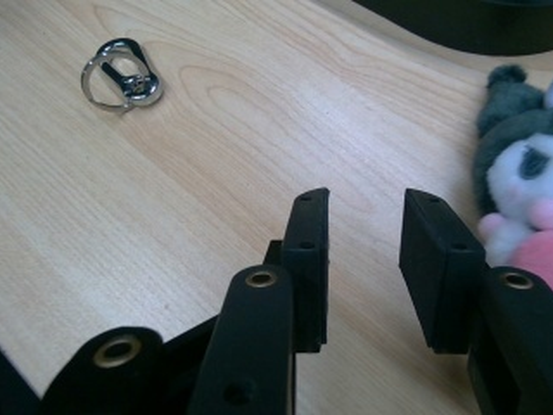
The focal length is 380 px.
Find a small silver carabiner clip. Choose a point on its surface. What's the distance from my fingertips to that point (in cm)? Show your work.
Where the fingertips would meet: pixel (364, 229), depth: about 11.2 cm
Small silver carabiner clip: pixel (137, 87), depth: about 18.3 cm
Forward = object depth - fingertip depth = 18.3 - 11.2 = 7.1 cm
Right of the fingertips: about -10.5 cm
Down from the fingertips: about -6.5 cm
Total distance = sqrt(forward^2 + right^2 + down^2) = sqrt(7.1^2 + (-10.5)^2 + (-6.5)^2) = 14.2 cm
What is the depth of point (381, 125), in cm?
17.7
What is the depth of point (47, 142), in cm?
18.1
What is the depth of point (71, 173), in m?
0.173
